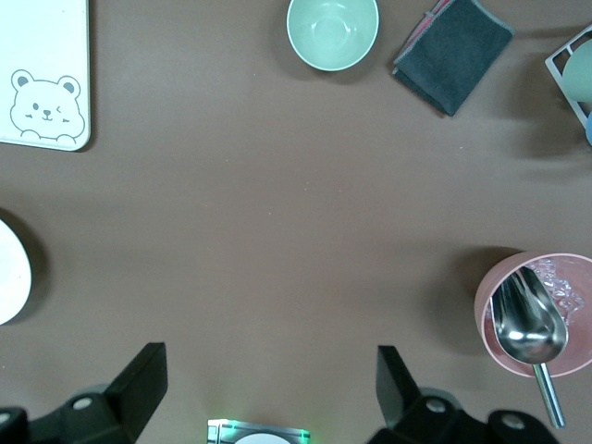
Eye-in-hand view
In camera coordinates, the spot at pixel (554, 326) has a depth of 20.3 in.
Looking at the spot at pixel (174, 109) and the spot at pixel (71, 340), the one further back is the spot at pixel (71, 340).
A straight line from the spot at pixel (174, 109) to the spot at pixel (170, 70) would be 2.2 in long.
